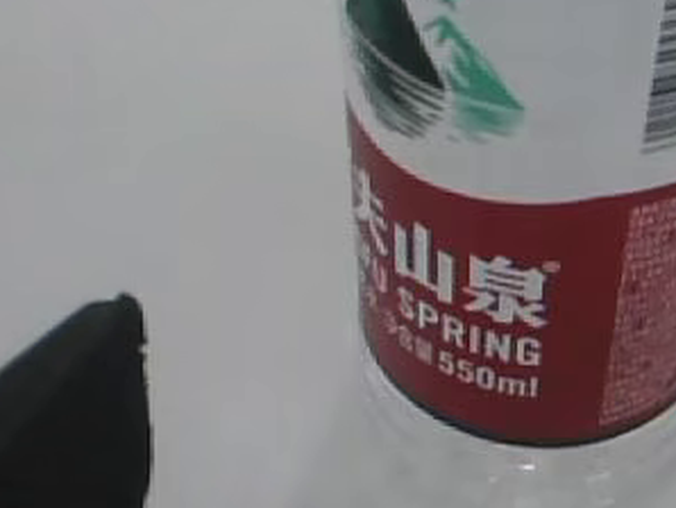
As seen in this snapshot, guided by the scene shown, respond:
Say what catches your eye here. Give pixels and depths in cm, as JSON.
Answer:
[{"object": "bottle", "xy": [561, 57], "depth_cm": 12.5}]

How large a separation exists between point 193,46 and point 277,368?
0.390 feet

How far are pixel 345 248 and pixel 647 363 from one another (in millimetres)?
103

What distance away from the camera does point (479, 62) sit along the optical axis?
0.130 metres

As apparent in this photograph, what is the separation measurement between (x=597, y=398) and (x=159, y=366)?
0.102m

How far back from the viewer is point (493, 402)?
17.2 centimetres

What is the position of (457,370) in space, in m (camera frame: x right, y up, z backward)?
(0.018, -0.018, -0.171)

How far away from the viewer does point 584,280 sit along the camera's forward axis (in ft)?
0.494

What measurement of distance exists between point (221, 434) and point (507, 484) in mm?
63

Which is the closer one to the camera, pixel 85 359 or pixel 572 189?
pixel 85 359

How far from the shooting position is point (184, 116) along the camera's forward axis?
29.4 cm

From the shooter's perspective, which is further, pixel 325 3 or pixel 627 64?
pixel 325 3

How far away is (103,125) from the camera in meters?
0.293

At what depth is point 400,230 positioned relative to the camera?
0.160 metres

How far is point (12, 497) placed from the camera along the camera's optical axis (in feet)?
0.307

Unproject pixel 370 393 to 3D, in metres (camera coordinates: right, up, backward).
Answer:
(0.006, -0.024, -0.201)

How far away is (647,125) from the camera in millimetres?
132

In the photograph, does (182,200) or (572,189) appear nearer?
(572,189)
